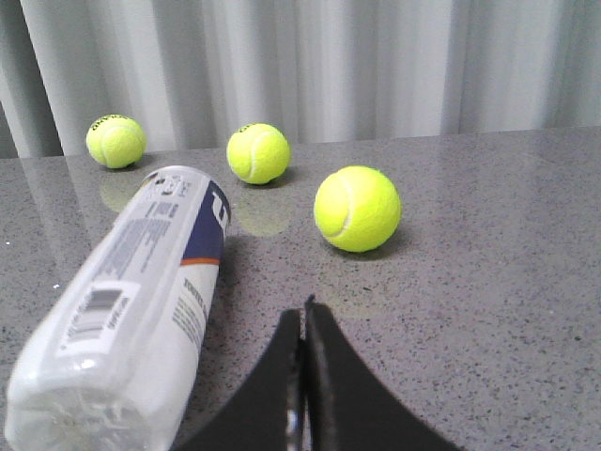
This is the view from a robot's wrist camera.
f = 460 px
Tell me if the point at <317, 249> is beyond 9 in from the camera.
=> yes
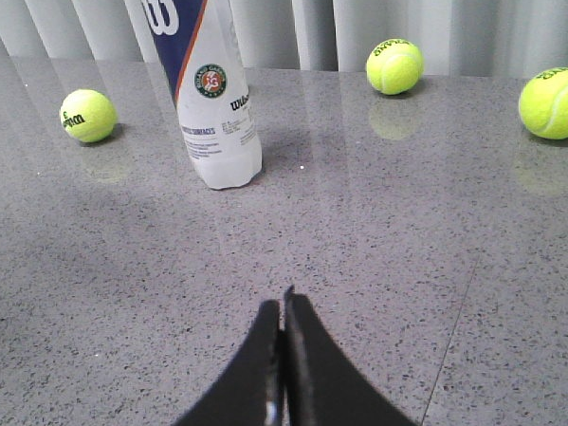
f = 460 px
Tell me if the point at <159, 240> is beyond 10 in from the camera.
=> yes
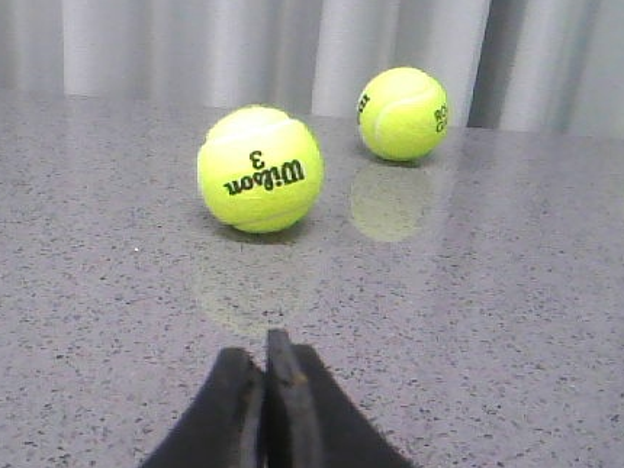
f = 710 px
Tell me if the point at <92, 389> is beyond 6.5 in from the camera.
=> yes
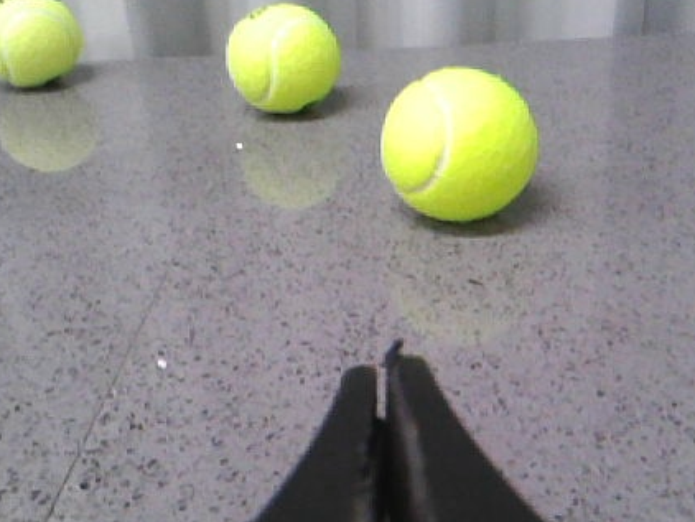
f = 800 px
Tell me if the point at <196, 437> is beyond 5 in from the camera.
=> yes
